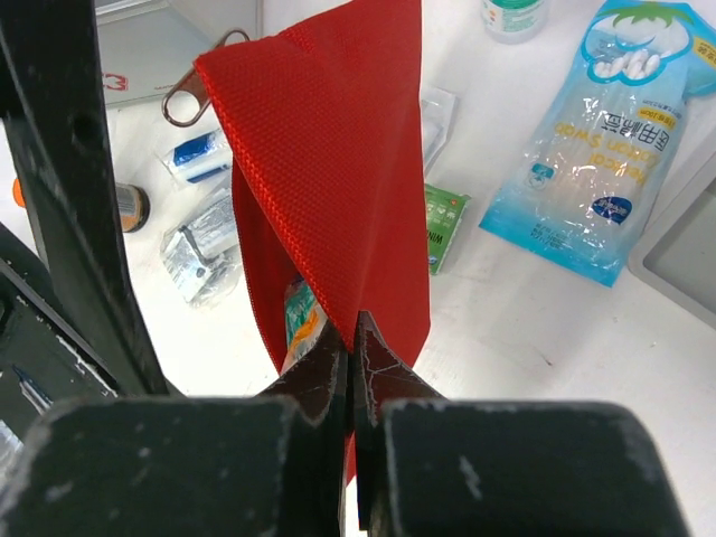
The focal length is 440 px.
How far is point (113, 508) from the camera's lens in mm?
30

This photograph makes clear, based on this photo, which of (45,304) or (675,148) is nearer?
(675,148)

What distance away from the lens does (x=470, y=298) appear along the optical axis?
311mm

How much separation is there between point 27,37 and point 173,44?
247 mm

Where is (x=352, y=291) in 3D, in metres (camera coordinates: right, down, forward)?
(-0.001, 0.005, 0.106)

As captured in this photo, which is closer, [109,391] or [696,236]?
[696,236]

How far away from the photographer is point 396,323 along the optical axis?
0.585ft

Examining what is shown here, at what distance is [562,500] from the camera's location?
3.0 centimetres

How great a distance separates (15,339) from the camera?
0.447 meters

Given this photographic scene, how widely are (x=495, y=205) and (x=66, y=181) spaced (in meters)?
0.264

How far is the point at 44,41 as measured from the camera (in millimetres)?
93

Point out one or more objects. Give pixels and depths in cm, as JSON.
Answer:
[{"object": "red pouch", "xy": [324, 168], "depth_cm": 9.8}, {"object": "cotton bag", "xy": [604, 134], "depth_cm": 27.3}, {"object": "green packet", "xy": [446, 225], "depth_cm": 29.8}]

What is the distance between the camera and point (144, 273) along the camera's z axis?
1.317ft

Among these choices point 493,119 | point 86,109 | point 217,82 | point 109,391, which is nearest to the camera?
point 217,82

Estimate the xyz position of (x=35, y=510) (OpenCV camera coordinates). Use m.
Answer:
(-0.022, 0.017, 0.030)

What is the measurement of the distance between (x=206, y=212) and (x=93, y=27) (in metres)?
0.276

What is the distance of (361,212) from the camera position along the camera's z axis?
0.110m

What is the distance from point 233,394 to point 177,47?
27.1 cm
